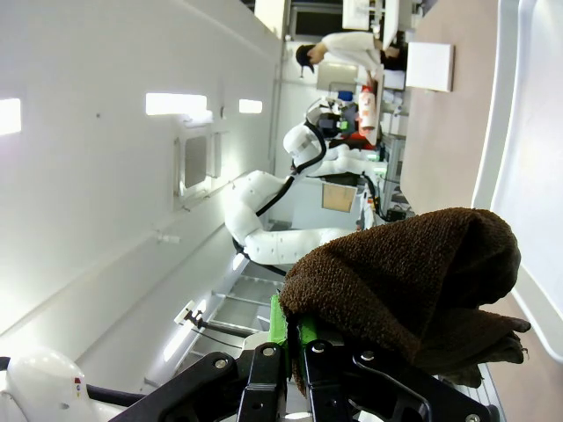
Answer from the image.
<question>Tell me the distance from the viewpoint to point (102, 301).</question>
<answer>About 6.7 feet.</answer>
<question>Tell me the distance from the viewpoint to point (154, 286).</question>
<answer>About 8.9 feet.</answer>
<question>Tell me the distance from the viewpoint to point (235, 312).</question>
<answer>About 13.3 feet.</answer>
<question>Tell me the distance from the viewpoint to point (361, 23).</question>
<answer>About 13.8 feet.</answer>
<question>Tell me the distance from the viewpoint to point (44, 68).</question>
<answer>About 4.2 feet.</answer>
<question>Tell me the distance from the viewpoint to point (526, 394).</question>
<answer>About 0.7 feet.</answer>
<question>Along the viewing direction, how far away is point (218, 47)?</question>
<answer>About 10.5 feet.</answer>
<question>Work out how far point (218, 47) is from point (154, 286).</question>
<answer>About 8.6 feet.</answer>
